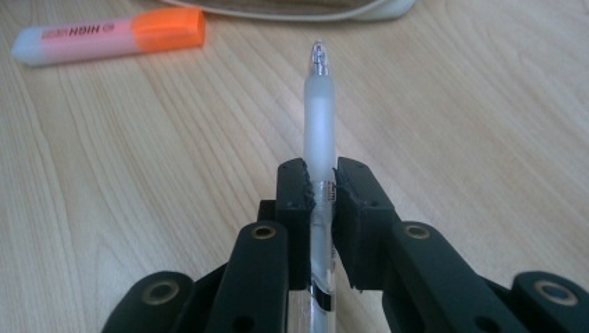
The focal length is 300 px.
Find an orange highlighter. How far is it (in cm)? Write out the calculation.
Location: (164, 29)
Endpoints: (105, 21), (110, 56)
Apparent size = sqrt((110 - 105)^2 + (56 - 21)^2) = 35 px
Physical size ≈ 2.1 cm
Distance = focal length * physical size / apparent size = 300 * 2.1 / 35 = 18.0 cm
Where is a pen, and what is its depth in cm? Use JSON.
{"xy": [320, 92], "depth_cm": 9.7}
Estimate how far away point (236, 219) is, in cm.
14.2
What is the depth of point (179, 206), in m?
0.148
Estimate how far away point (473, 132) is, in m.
0.146
